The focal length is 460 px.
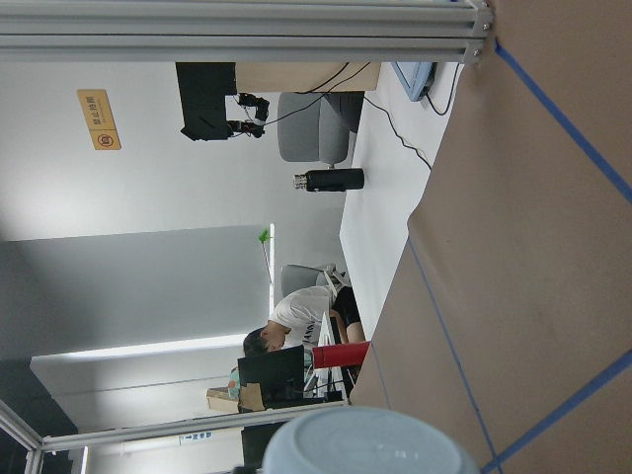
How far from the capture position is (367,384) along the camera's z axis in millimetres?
1234

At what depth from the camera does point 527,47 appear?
488 mm

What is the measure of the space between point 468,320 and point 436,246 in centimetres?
13.8

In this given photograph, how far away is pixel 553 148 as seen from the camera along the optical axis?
1.514ft

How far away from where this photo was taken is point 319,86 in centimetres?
128.7

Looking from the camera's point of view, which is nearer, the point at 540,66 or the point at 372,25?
the point at 540,66

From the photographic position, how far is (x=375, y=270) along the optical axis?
143.8cm

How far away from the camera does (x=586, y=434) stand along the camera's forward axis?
0.446m

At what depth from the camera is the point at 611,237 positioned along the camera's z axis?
15.65 inches

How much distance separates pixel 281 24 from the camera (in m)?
0.498

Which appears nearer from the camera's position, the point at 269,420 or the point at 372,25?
the point at 372,25

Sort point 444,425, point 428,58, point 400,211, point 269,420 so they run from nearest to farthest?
point 428,58
point 444,425
point 400,211
point 269,420

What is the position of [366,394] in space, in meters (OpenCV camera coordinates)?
(0.136, 0.436, 1.253)

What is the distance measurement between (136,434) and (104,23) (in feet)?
3.969

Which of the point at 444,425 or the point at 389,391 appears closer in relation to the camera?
the point at 444,425

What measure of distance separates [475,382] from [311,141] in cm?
230.7

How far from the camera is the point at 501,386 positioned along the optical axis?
589mm

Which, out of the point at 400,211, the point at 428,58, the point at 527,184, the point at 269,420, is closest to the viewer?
the point at 527,184

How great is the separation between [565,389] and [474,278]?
0.647 feet

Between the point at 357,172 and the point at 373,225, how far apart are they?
0.630 ft

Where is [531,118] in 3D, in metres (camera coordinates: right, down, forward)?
(0.231, -0.126, 0.490)

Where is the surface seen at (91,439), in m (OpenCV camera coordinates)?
(-0.656, 0.594, 1.322)

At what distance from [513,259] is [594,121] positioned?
190mm
